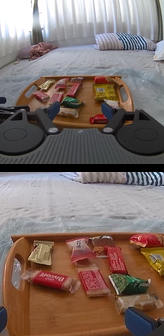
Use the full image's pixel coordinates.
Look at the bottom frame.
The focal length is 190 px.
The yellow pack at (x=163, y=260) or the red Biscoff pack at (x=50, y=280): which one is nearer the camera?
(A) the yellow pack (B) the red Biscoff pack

B

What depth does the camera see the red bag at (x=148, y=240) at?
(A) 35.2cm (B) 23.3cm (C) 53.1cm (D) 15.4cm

A

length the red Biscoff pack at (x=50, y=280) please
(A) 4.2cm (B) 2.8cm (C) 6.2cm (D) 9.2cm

D

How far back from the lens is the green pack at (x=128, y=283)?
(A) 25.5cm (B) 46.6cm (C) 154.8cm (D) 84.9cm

A

